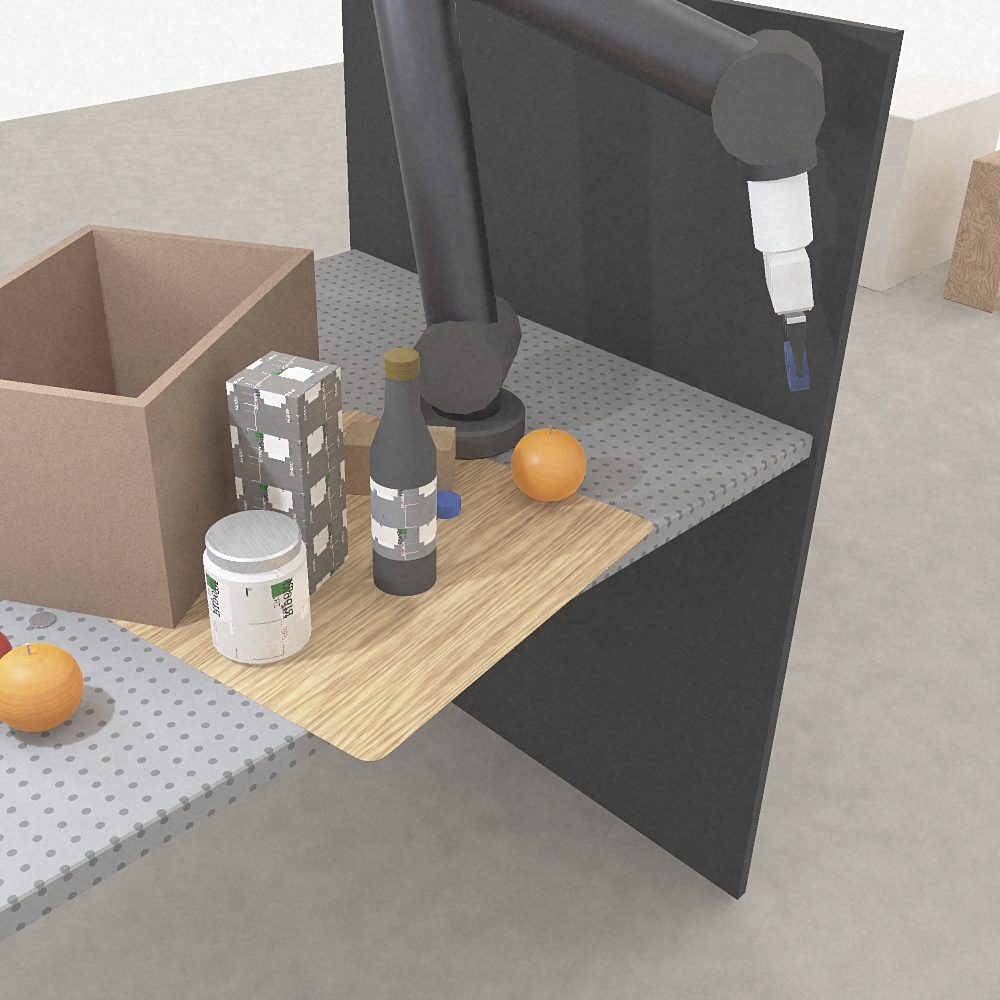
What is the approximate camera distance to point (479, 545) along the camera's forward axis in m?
1.241

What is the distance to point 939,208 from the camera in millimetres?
4024

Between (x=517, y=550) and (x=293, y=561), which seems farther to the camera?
(x=517, y=550)

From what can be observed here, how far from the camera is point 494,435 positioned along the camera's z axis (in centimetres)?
137.7

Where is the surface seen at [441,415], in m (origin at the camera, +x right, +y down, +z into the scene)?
(-0.065, -0.094, 1.399)

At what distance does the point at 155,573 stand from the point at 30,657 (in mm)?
143

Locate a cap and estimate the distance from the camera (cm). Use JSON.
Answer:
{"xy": [448, 504], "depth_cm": 127.8}

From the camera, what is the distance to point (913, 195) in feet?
12.655

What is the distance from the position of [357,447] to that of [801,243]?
0.488 metres

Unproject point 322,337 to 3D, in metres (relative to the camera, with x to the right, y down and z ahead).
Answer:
(-0.235, -0.215, 1.661)

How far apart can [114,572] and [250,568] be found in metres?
0.154

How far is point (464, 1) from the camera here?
1606 millimetres

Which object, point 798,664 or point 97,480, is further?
point 798,664

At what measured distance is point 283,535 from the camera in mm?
1046

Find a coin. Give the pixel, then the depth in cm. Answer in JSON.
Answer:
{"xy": [42, 620], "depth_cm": 111.5}

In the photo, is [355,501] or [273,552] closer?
[273,552]

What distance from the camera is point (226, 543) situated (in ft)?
3.391

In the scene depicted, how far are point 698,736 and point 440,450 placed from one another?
724 mm

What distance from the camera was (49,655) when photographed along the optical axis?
38.44 inches
